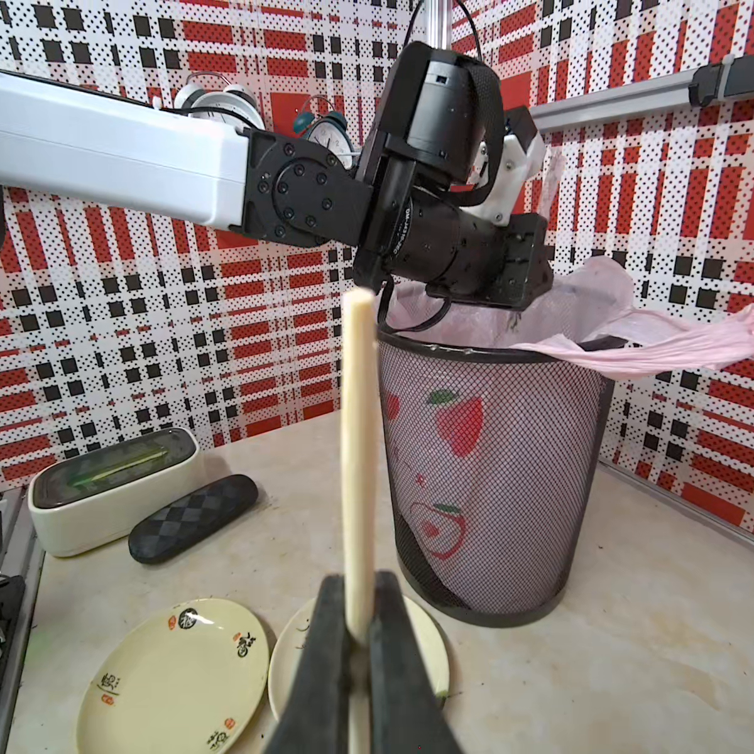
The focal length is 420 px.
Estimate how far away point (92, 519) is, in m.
0.513
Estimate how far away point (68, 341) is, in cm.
63.2
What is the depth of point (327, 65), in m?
0.695
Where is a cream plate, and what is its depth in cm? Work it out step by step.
Location: (172, 697)
Opposite edges: (95, 676), (266, 676)
Apparent size = 266 - 95 = 171 px
True size ≈ 15.1 cm
Depth = focal length · true size / apparent size = 420 · 15.1 / 171 = 37.1 cm
